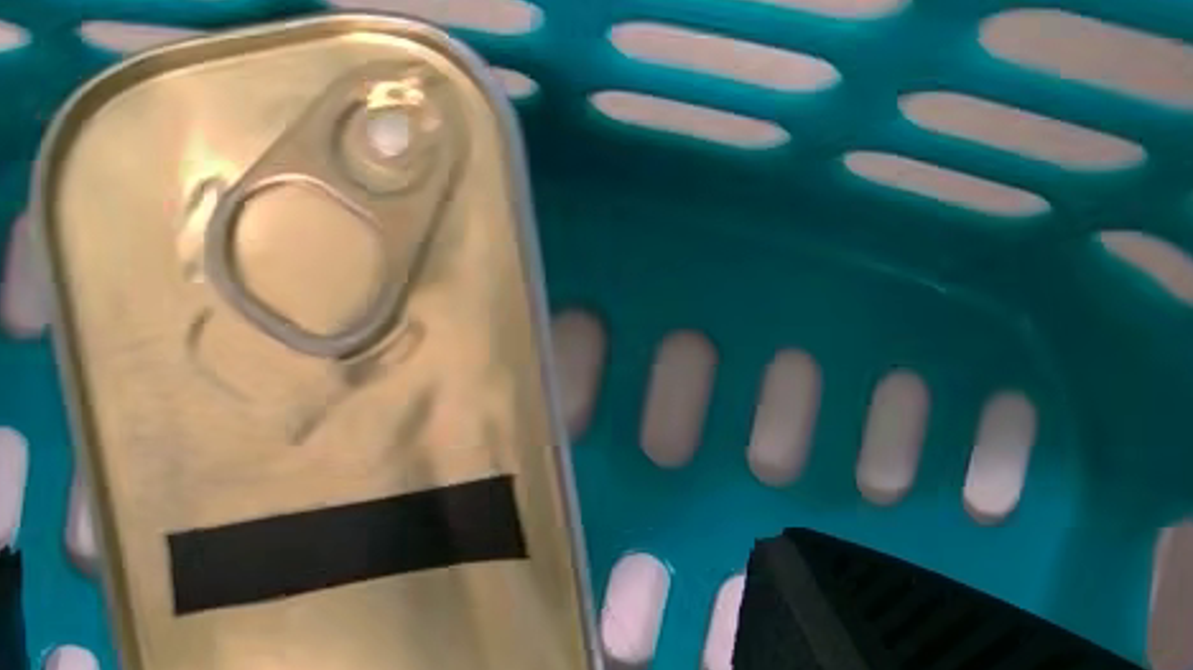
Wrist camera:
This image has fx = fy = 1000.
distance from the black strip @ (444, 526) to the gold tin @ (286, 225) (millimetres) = 38
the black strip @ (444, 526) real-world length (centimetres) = 4.0
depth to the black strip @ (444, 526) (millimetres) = 110
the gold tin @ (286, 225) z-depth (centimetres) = 11.2
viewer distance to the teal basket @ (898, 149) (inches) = 4.8
